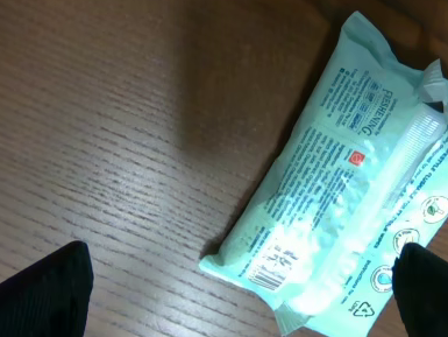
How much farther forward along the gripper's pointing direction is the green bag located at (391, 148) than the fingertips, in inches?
That'd be 2.3 inches.
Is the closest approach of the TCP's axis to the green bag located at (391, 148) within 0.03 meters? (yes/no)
No.
